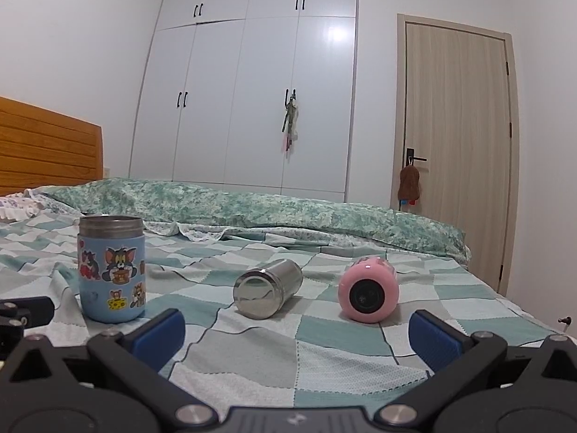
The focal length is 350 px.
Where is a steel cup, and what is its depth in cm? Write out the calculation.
Pixel: (268, 288)
Edges: (261, 266), (276, 312)
Apparent size = √((276 - 261)² + (312 - 266)²) = 48 px
Physical size ≈ 6.1 cm
Depth = focal length × physical size / apparent size = 350 × 6.1 / 48 = 44.5 cm
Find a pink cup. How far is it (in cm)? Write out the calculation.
Pixel: (368, 289)
Edges: (338, 289), (398, 289)
Apparent size = 398 - 338 = 60 px
Physical size ≈ 7.9 cm
Depth = focal length × physical size / apparent size = 350 × 7.9 / 60 = 46.1 cm
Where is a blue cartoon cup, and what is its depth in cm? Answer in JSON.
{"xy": [111, 269], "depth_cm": 32.9}
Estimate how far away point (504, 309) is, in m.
0.431
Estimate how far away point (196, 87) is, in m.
2.457
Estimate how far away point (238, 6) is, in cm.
237.6
